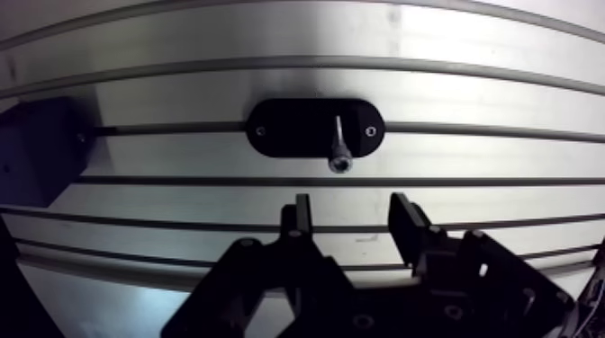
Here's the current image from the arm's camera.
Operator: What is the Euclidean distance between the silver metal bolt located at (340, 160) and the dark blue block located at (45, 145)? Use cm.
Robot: 23.3
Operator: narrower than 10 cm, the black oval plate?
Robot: Yes
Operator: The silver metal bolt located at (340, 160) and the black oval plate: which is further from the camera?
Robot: black oval plate
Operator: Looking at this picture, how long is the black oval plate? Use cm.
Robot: 10.5
